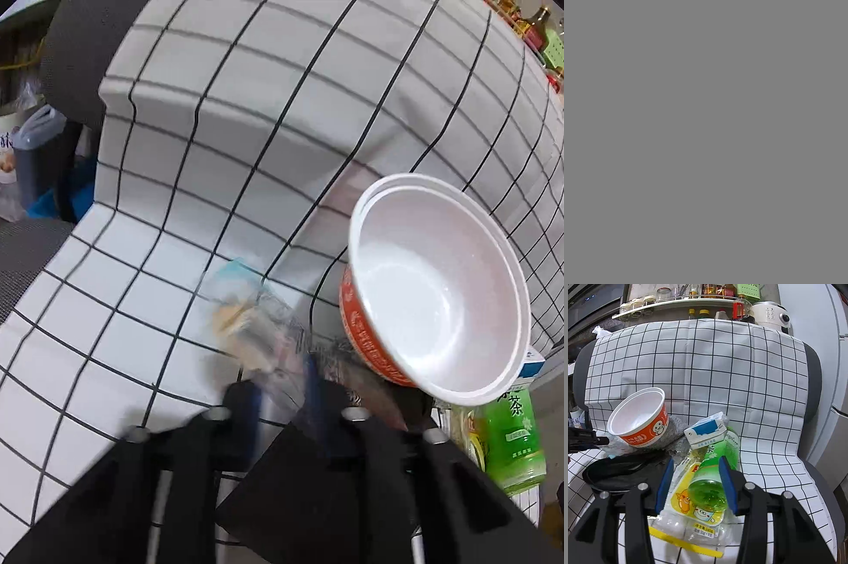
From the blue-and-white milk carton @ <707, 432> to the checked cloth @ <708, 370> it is 154 mm.
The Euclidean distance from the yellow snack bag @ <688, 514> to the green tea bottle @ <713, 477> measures 63 mm.
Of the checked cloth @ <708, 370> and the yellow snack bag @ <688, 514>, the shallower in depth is the yellow snack bag.
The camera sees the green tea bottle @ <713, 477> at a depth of 147 mm.
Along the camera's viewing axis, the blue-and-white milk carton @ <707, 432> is 229 mm out.
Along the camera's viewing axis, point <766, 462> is 296 mm out.
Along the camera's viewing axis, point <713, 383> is 303 mm out.
